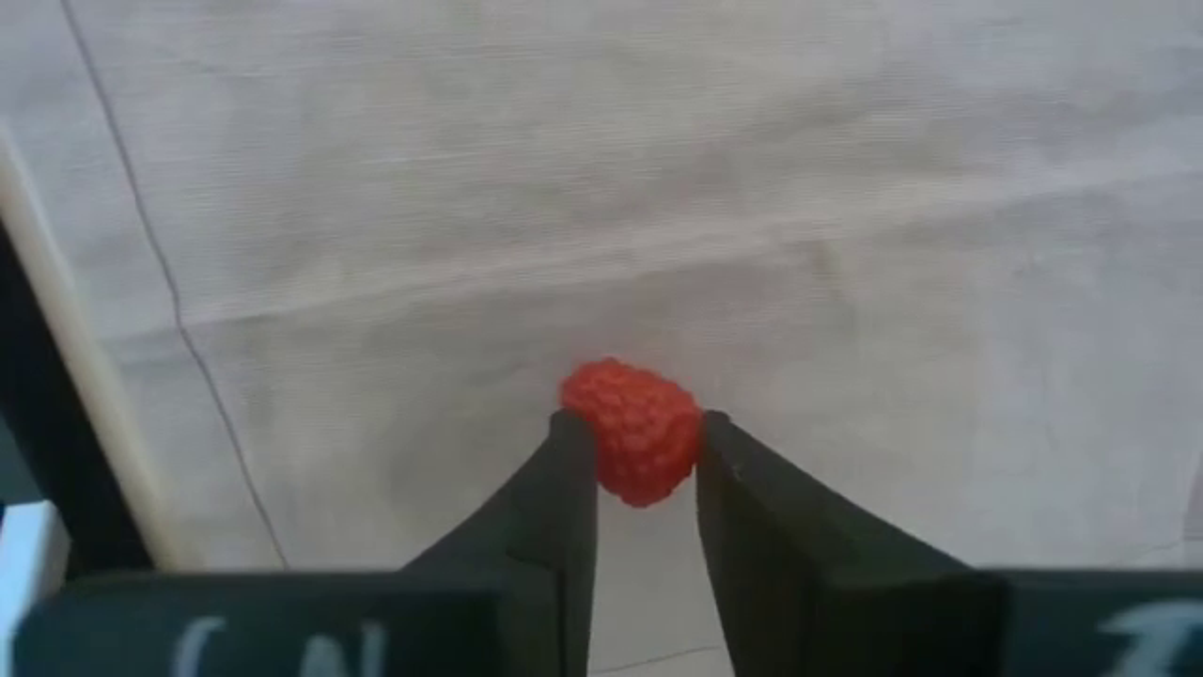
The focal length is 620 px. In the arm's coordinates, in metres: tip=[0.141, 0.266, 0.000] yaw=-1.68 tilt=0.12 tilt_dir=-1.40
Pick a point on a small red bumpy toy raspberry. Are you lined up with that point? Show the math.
Small red bumpy toy raspberry: at (641, 412)
Going straight down, the gripper lands at: (659, 443)
Offset right in the picture ≈ -0.005 m
Offset up in the picture ≈ 0.011 m
Picture right, in the arm's axes = (cos(yaw), sin(yaw)) = (cos(-1.68), sin(-1.68)) = (-0.109, -0.994)
Picture up, in the arm's axes = (-sin(yaw), cos(yaw)) = (0.994, -0.109)
Move = offset right · picture right + offset up · picture up = -0.005 · (-0.109, -0.994) + 0.011 · (0.994, -0.109) = (0.011, 0.004) m
Goal = tip + move = (0.141, 0.266) + (0.011, 0.004) = (0.152, 0.270) m
Length of the move = √(0.011² + 0.004²) = 0.012 m
Lined up (within 0.02 m)? 0.012 < 0.02, so yes
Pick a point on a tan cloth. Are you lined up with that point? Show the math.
Tan cloth: at (833, 204)
Going straight down, the gripper lands at: (659, 443)
Offset right in the picture ≈ 0.034 m
Offset up in the picture ≈ 0.040 m
Picture right, in the arm's axes = (cos(yaw), sin(yaw)) = (cos(-1.68), sin(-1.68)) = (-0.109, -0.994)
Picture up, in the arm's axes = (-sin(yaw), cos(yaw)) = (0.994, -0.109)
Move = offset right · picture right + offset up · picture up = 0.034 · (-0.109, -0.994) + 0.040 · (0.994, -0.109) = (0.036, -0.038) m
Goal = tip + move = (0.141, 0.266) + (0.036, -0.038) = (0.177, 0.228) m
Length of the move = √(0.036² + (-0.038)²) = 0.052 m
Lined up (within 0.02 m)? 0.052 ≥ 0.02, so no
